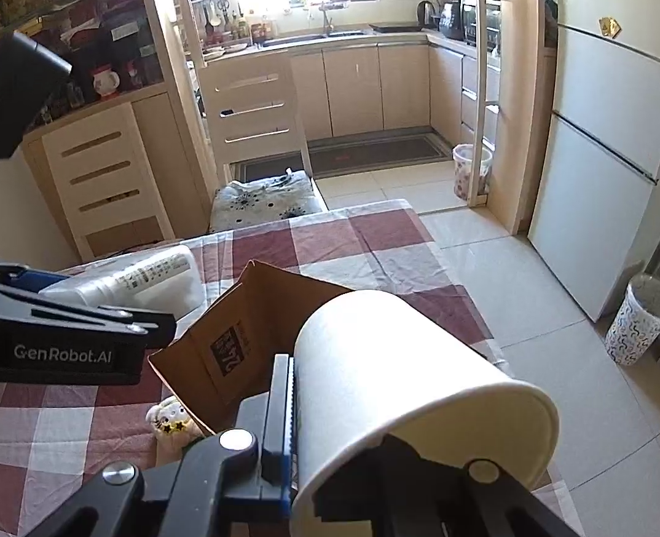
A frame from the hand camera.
| nearer to lens (the point at [73, 122] / the point at [255, 34]) | the point at [73, 122] |
| shallower of the point at [212, 193] and the point at [197, 483] | the point at [197, 483] |
| viewer distance to the point at [592, 332] | 1.25 meters |
| the point at [282, 52] depth (from camera) | 1.21 meters |
| distance from camera to the point at [230, 38] | 2.34 meters |
